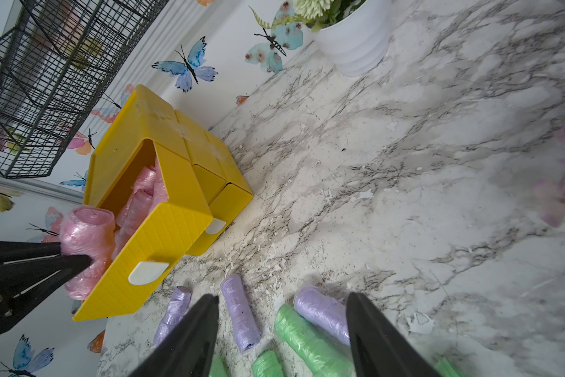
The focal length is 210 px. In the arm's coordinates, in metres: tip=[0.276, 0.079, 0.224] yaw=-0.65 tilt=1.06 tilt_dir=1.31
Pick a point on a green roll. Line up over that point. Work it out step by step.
Green roll: pixel (309, 342)
Going straight down, the gripper lands at: (381, 306)
Gap right in the image ≈ -0.085 m
Gap up in the image ≈ -0.037 m
Image right, in the arm's axes = (cos(yaw), sin(yaw)) = (cos(-0.65), sin(-0.65)) = (0.796, -0.605)
Image up, in the arm's axes = (-sin(yaw), cos(yaw)) = (0.605, 0.796)
Move = gap right × image right + gap up × image up = -0.085 × (0.796, -0.605) + (-0.037) × (0.605, 0.796) = (-0.090, 0.022) m
Target = tip + move = (0.276, 0.079) + (-0.090, 0.022) = (0.186, 0.101) m
Distance to move = √((-0.090)² + 0.022²) = 0.093 m
Already lined up (within 0.02 m)? 0.093 ≥ 0.02, so no
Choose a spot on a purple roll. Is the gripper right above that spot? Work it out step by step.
Purple roll: pixel (322, 313)
Going straight down, the gripper lands at: (381, 306)
Gap right in the image ≈ -0.063 m
Gap up in the image ≈ -0.006 m
Image right, in the arm's axes = (cos(yaw), sin(yaw)) = (cos(-0.65), sin(-0.65)) = (0.796, -0.605)
Image up, in the arm's axes = (-sin(yaw), cos(yaw)) = (0.605, 0.796)
Move = gap right × image right + gap up × image up = -0.063 × (0.796, -0.605) + (-0.006) × (0.605, 0.796) = (-0.054, 0.033) m
Target = tip + move = (0.276, 0.079) + (-0.054, 0.033) = (0.222, 0.112) m
Distance to move = √((-0.054)² + 0.033²) = 0.063 m
Lined up (within 0.02 m)? 0.063 ≥ 0.02, so no
